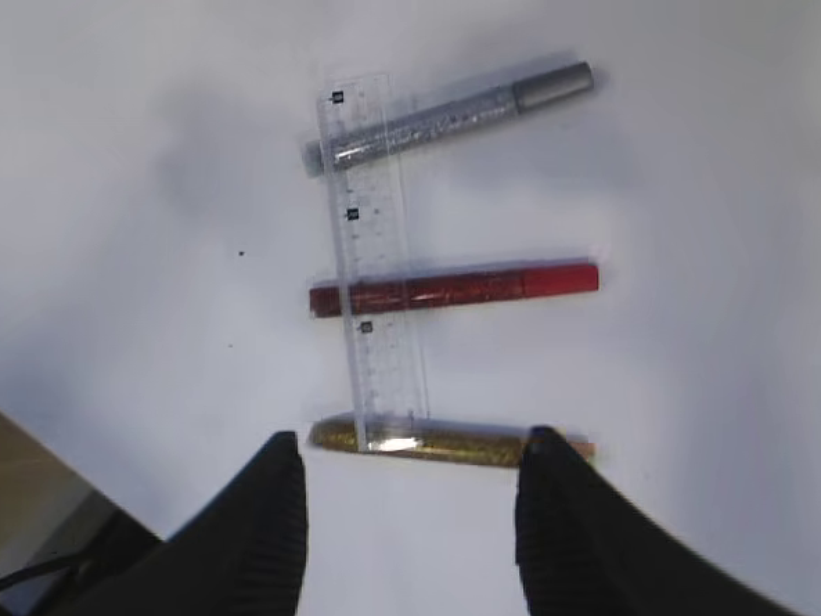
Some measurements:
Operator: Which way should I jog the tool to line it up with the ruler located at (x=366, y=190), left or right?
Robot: left
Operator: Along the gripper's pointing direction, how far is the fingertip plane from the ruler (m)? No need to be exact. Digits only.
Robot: 0.20
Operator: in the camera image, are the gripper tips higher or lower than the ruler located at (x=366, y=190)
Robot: lower
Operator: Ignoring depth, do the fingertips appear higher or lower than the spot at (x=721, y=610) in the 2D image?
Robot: higher
